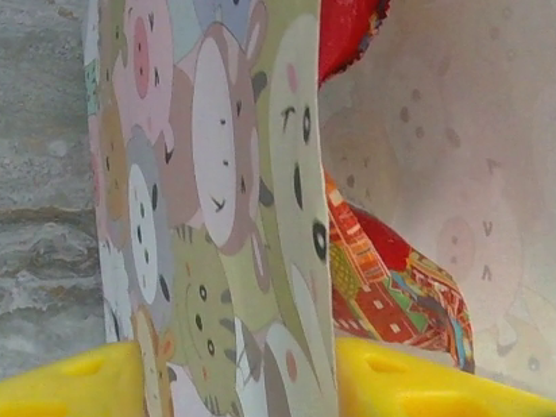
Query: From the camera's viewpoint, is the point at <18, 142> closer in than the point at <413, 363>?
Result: no
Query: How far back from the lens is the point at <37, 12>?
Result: 29.4 centimetres
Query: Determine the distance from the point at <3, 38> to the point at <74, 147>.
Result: 7.5 centimetres
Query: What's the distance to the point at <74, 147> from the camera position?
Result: 30.7 centimetres
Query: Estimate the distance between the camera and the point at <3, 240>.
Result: 29.1 centimetres
